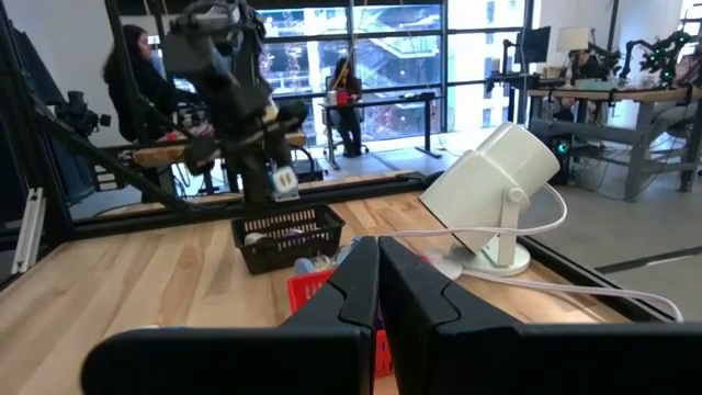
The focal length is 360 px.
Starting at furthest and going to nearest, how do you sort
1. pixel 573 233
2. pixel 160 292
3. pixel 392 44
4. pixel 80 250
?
pixel 392 44 > pixel 573 233 > pixel 80 250 > pixel 160 292

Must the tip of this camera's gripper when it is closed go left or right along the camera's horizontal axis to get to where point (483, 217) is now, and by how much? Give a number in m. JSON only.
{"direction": "right", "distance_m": 0.150}

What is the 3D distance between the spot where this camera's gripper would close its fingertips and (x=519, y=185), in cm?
36.1

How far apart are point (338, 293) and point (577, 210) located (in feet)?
10.717

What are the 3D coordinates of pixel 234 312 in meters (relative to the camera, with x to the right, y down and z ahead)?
(-0.135, 0.139, 0.419)

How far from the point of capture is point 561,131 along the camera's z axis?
3.207 m

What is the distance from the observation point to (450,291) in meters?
0.071

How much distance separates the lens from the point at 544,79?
11.375 ft

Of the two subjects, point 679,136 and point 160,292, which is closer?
point 160,292

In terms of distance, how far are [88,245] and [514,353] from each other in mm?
777

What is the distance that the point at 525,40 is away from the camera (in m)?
3.409

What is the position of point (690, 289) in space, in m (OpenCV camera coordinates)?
(1.696, 0.472, 1.753)

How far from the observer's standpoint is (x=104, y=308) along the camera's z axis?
44.1cm

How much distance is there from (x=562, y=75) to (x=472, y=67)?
4.310 feet

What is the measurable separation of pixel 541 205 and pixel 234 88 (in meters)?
2.958

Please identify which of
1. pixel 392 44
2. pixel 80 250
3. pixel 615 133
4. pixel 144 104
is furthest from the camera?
pixel 392 44

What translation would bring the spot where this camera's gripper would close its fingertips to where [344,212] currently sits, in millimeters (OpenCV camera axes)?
(-18, 17, 595)

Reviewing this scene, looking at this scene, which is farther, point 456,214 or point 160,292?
point 160,292

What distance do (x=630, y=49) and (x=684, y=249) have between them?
6.756 ft

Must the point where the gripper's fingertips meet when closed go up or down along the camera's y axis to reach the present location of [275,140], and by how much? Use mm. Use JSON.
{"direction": "up", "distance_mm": 93}

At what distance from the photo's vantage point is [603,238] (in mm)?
2315

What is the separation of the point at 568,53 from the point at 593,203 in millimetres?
1472

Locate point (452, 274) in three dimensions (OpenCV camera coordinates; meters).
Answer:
(0.129, 0.101, 0.444)

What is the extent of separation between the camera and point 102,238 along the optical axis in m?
0.661

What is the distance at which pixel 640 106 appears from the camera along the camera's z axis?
2808 mm

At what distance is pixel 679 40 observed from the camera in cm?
284.2

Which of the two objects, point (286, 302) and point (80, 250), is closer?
point (286, 302)
